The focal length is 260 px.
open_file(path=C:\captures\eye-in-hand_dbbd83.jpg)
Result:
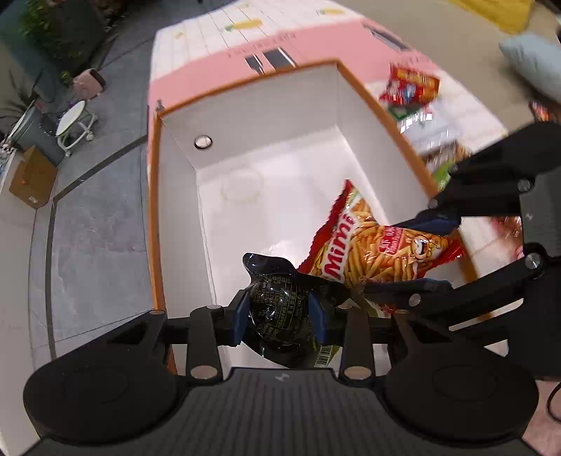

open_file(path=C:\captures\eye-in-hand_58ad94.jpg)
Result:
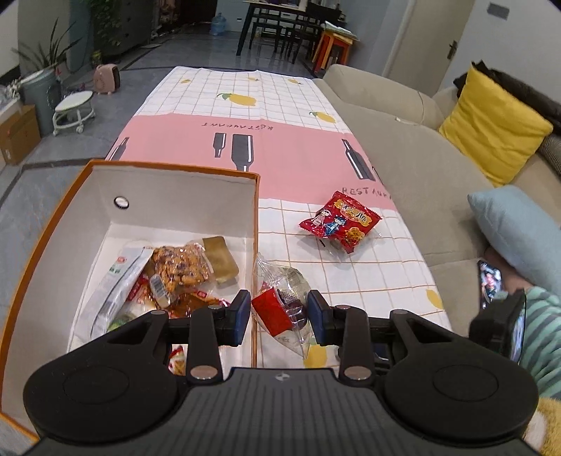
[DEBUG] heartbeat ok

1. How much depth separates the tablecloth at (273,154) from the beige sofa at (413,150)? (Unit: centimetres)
19.3 centimetres
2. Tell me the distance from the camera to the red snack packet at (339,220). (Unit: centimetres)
36.9 centimetres
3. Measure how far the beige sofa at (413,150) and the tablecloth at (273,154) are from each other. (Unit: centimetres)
47.7 centimetres
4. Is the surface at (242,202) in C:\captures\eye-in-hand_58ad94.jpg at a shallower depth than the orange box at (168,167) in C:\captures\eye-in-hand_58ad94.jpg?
No
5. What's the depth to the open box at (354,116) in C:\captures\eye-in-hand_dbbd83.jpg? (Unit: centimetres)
25.9 centimetres
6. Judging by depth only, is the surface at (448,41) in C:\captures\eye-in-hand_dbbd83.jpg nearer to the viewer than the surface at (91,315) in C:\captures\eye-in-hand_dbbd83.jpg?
Yes
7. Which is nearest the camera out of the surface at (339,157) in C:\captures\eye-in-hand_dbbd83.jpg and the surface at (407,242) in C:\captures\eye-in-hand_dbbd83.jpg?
The surface at (407,242) in C:\captures\eye-in-hand_dbbd83.jpg
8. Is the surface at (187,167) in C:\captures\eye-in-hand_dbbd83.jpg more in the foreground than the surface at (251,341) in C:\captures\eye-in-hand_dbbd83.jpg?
No
